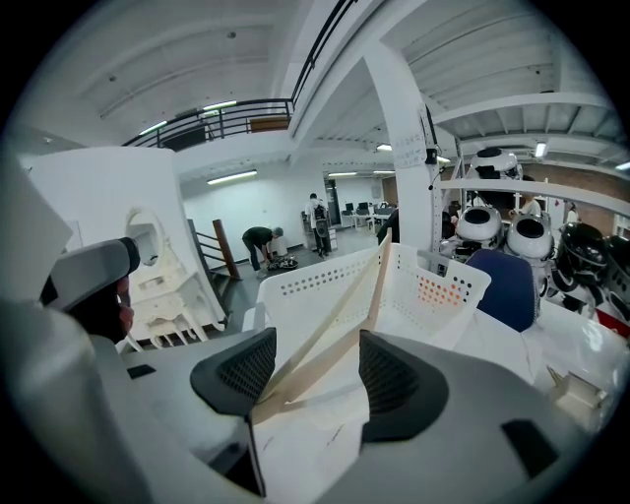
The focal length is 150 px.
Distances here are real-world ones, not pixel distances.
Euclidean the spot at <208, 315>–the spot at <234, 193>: 3.2 m
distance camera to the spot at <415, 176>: 0.8 m
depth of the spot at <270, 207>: 3.8 m
